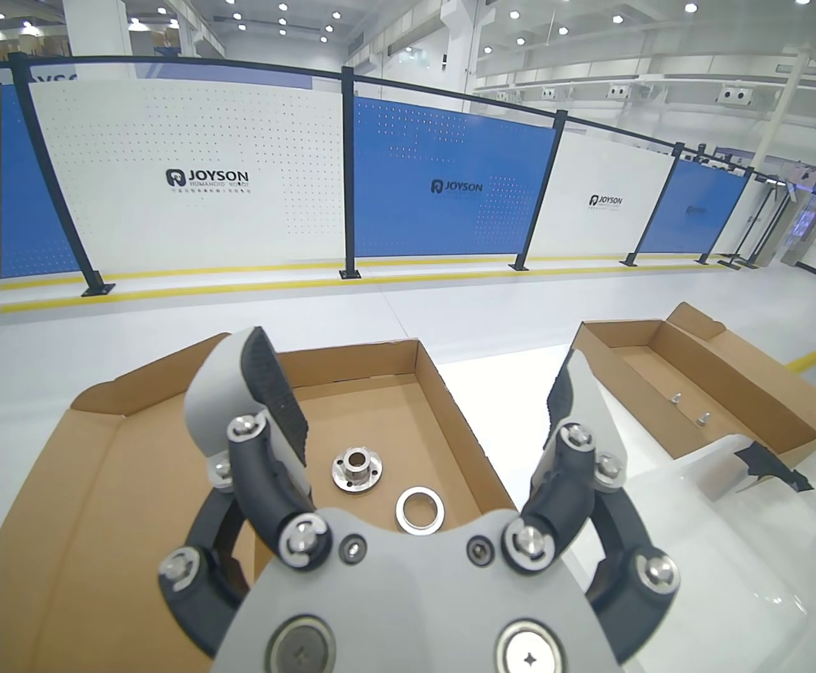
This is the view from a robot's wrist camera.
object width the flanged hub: 58 mm
